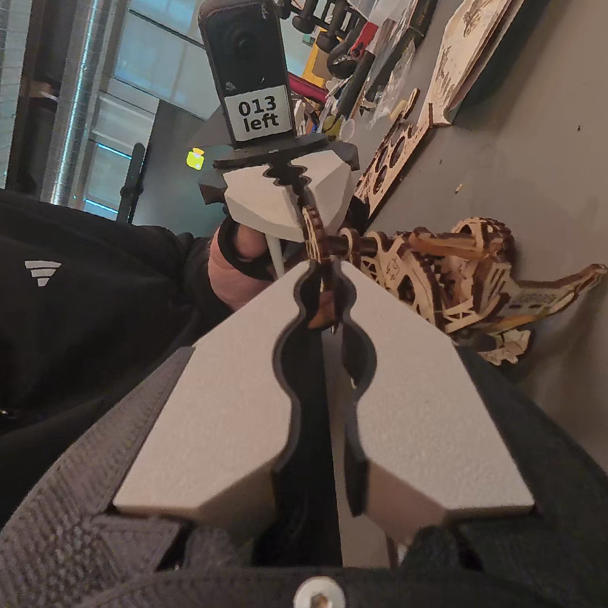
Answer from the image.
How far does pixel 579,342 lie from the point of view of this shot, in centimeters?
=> It's 13.9 cm away.
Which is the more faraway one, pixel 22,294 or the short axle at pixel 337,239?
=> Pixel 22,294, I'd say.
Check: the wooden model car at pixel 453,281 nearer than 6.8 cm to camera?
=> No
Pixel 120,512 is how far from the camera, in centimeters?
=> Close to 6.5 cm.
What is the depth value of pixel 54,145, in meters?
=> Around 4.501 m.
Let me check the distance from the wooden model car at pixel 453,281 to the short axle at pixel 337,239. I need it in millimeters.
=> roughly 44 mm
